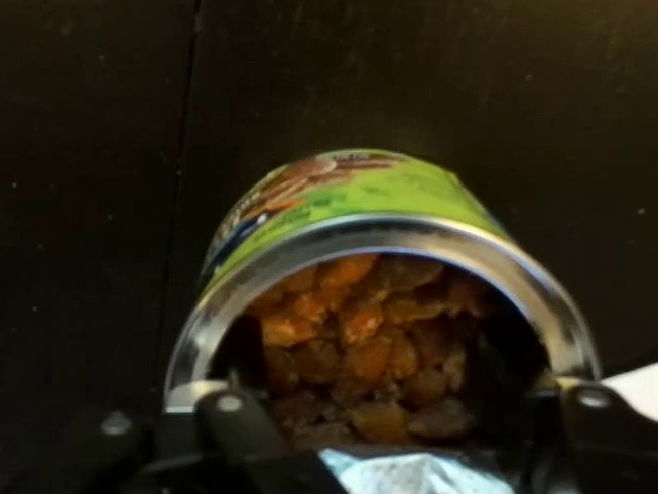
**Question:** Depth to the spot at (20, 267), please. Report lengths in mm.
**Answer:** Around 202 millimetres.

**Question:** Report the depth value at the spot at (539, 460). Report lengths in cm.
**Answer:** Roughly 13.8 centimetres from the viewpoint.

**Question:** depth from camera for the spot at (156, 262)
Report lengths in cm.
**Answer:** About 20.4 centimetres from the camera.

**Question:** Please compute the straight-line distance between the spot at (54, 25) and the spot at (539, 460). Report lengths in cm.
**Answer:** It's about 14.9 centimetres.

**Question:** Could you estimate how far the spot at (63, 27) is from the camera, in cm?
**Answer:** About 18.2 centimetres from the camera.

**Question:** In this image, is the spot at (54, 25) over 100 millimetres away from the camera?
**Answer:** yes

